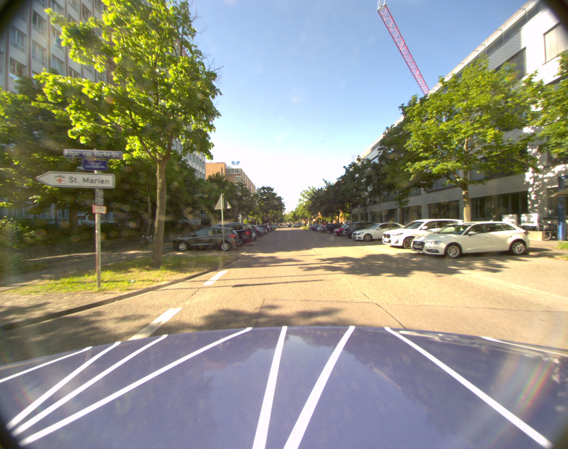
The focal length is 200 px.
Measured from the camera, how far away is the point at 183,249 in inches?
466

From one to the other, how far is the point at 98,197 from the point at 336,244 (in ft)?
57.1

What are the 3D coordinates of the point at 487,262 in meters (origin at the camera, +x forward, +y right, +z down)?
(7.62, 7.75, 1.35)

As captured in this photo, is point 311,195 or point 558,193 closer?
point 558,193

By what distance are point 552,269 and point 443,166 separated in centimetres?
765

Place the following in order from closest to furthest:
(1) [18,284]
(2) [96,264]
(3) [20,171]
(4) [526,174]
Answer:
(1) [18,284] < (2) [96,264] < (3) [20,171] < (4) [526,174]

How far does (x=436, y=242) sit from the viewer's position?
8163 mm

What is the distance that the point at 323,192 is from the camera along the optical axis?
42918mm

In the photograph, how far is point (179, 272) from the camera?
6927 mm

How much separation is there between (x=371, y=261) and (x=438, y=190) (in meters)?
21.1

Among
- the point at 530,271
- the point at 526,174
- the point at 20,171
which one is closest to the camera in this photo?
the point at 530,271

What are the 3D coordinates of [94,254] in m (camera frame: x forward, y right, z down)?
(11.51, -11.01, 1.58)

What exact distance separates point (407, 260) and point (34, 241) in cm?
1850

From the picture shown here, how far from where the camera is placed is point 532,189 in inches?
563

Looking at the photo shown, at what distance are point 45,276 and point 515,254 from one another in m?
17.3

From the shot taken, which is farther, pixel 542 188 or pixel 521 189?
pixel 521 189

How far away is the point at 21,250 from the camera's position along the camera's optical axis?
9780mm

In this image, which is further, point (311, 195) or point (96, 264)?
point (311, 195)

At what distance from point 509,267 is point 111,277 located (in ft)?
42.6

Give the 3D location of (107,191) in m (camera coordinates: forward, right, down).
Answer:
(4.62, -4.10, -0.80)

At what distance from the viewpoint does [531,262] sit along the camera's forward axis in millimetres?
7187

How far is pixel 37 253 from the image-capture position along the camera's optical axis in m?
10.1

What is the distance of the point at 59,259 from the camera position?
1000cm
